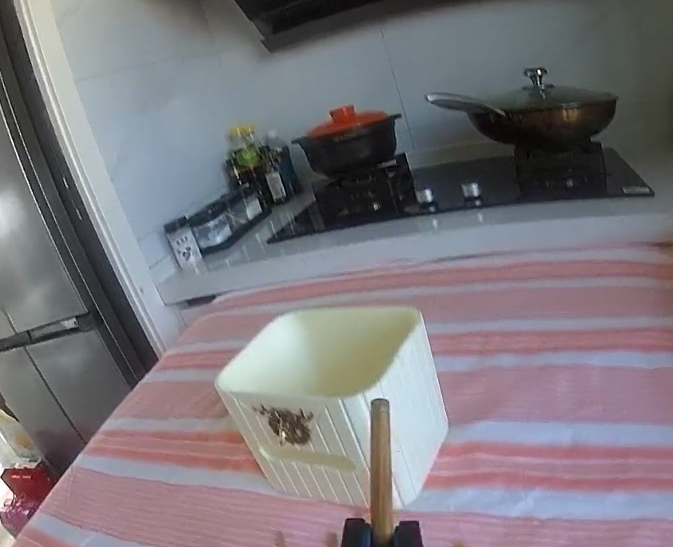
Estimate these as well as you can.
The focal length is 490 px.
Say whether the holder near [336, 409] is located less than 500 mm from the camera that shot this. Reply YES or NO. YES
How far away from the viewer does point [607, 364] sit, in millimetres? 449 mm
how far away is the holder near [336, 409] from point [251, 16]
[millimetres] 1157 mm
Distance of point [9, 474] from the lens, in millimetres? 1575 mm
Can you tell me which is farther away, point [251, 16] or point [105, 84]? point [251, 16]
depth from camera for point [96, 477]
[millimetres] 548 mm
